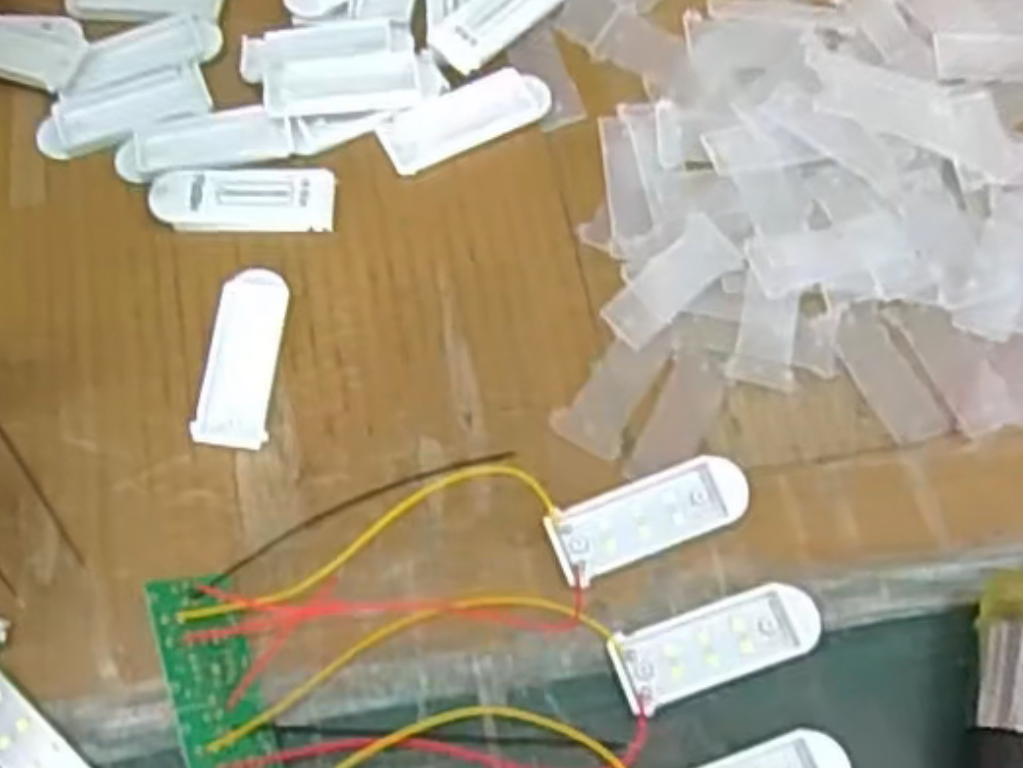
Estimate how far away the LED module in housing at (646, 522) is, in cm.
33.9
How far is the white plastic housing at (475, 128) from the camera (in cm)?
39.7
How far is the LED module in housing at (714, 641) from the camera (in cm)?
32.6
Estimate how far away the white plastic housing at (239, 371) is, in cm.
36.1
